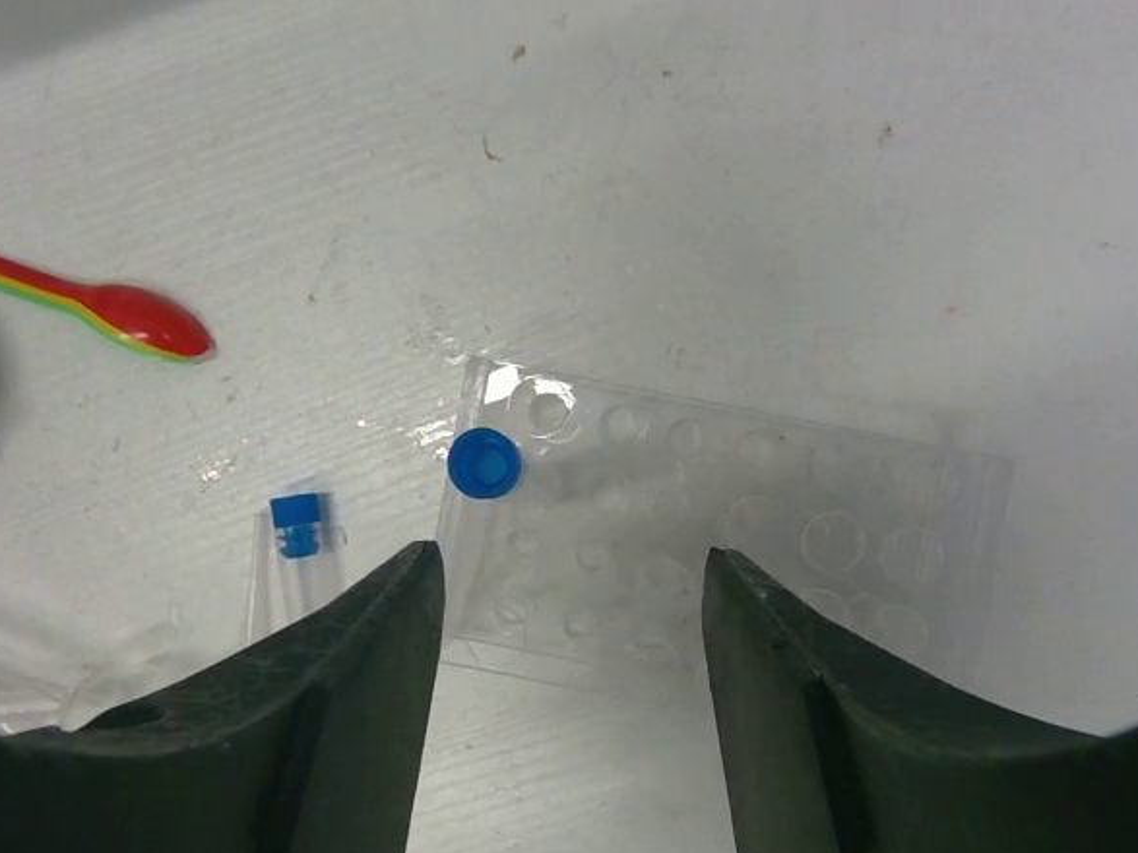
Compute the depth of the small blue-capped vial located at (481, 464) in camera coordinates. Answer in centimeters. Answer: I'd say 15.3 cm.
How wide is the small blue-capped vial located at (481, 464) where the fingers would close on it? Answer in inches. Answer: roughly 0.5 in
